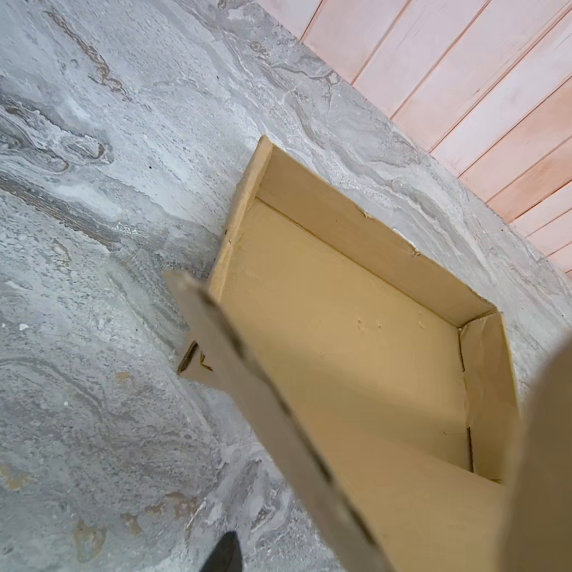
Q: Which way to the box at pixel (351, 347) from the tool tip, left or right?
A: right
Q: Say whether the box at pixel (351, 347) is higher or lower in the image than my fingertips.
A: higher
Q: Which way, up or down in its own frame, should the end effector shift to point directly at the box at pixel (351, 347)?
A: down
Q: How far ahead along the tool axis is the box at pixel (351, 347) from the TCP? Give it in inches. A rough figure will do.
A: 8 in
